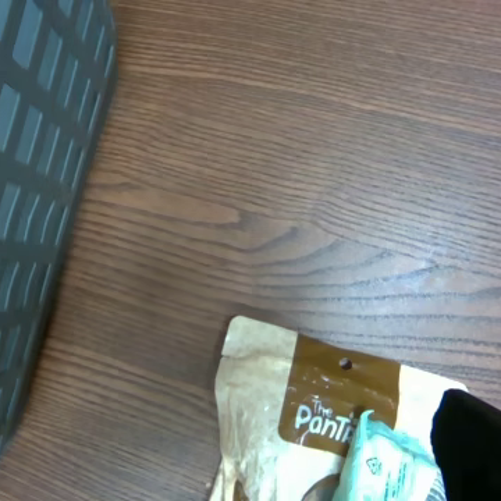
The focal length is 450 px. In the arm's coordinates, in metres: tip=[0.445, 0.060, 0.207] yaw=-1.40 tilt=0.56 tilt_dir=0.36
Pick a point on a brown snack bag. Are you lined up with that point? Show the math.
Brown snack bag: at (298, 384)
Spot straight below the gripper: (242, 332)
Error right in the picture ≈ 0.035 m
Error up in the picture ≈ -0.030 m
Picture right, in the arm's axes = (cos(yaw), sin(yaw)) = (cos(-1.40), sin(-1.40)) = (0.170, -0.985)
Picture up, in the arm's axes = (-sin(yaw), cos(yaw)) = (0.985, 0.170)
Move = error right × picture right + error up × picture up = 0.035 × (0.170, -0.985) + (-0.030) × (0.985, 0.170) = (-0.024, -0.040) m
Target = tip + move = (0.445, 0.060) + (-0.024, -0.040) = (0.421, 0.020) m
Length of the move = √((-0.024)² + (-0.040)²) = 0.047 m
Lined up (within 0.02 m)? 0.047 ≥ 0.02, so no
